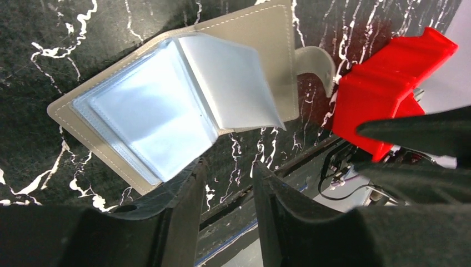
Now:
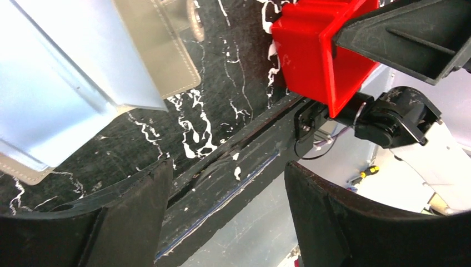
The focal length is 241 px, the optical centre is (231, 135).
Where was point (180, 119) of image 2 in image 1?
[259, 142]
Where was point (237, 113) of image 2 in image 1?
[295, 145]
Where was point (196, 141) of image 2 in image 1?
[261, 163]
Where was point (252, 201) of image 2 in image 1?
hidden
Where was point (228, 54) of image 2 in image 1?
[307, 95]
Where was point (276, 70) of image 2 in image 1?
[330, 114]
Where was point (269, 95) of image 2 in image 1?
[319, 134]
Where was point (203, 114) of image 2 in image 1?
[274, 141]
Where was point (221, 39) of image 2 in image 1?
[308, 82]
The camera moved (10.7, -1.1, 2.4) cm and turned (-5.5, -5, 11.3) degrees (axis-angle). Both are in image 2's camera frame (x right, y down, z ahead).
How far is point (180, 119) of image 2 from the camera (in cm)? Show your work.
Match in image 1: (259, 142)
Lens distortion: small
Without the rotation = (259, 142) rotated by (5.5, 5, -11.3) degrees = (279, 111)
Parallax in x = 279 - 180 = 99 px
Pixels from centre = 279 - 231 = 48 px
Depth = (focal length · move right - pixels from centre · move ahead) / parallax = (241 · 10.7 - 48 · 2.4) / 99 = (2578.7 - 115.2) / 99 = 2463.5 / 99 = 24.9 cm
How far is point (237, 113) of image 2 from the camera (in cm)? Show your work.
Match in image 1: (295, 145)
Lens distortion: small
Without the rotation = (295, 145) rotated by (5.5, 5, -11.3) degrees = (317, 107)
Parallax in x = 317 - 237 = 80 px
Pixels from centre = 317 - 231 = 86 px
Depth = (focal length · move right - pixels from centre · move ahead) / parallax = (241 · 10.7 - 86 · 2.4) / 80 = (2578.7 - 206.4) / 80 = 2372.3 / 80 = 29.7 cm
